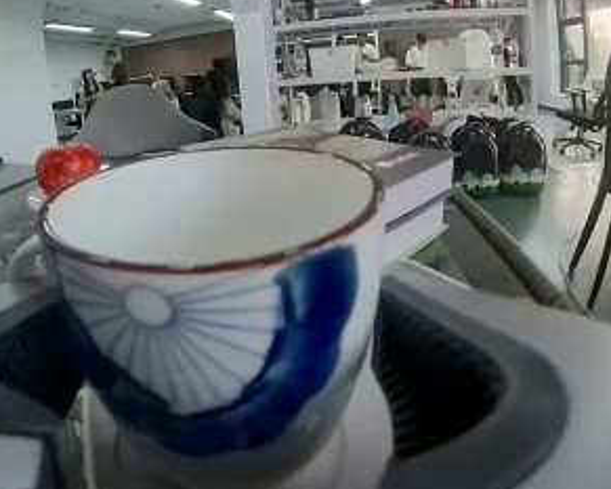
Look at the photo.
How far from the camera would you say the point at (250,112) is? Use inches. 88.3 inches
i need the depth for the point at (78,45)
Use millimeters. 3588 millimeters
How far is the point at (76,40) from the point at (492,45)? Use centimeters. 571.0 centimeters
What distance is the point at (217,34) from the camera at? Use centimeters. 393.5 centimeters
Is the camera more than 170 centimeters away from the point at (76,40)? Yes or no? Yes
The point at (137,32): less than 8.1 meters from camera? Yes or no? Yes
